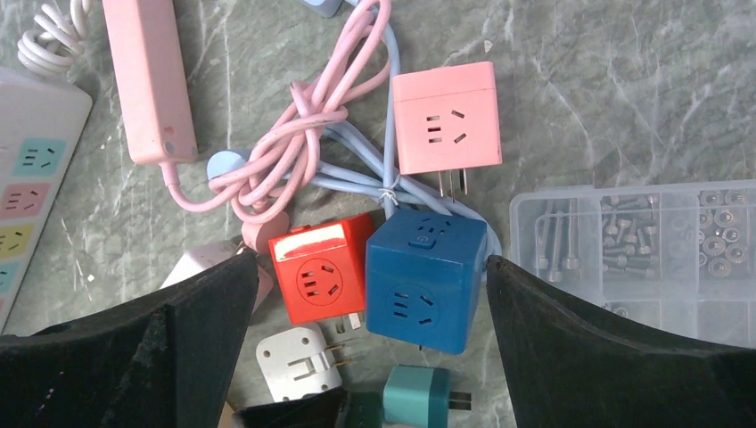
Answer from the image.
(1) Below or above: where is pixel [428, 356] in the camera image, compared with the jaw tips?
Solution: Pixel [428, 356] appears below the jaw tips in the camera image.
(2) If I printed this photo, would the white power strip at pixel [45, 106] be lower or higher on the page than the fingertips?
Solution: The white power strip at pixel [45, 106] is higher in the photo.
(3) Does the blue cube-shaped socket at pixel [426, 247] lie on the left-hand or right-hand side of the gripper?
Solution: From the hand's current position, the blue cube-shaped socket at pixel [426, 247] is to the right.
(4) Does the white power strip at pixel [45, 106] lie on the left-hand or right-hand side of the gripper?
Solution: From the hand's current position, the white power strip at pixel [45, 106] is to the left.
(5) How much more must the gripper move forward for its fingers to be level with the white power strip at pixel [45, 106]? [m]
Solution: The forward distance from the fingertips along the tool axis to the white power strip at pixel [45, 106] is 0.173 metres.
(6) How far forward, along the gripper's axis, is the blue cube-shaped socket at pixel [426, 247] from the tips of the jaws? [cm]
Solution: Along where the gripper points, the separation between its tips and the blue cube-shaped socket at pixel [426, 247] is 4.0 centimetres.
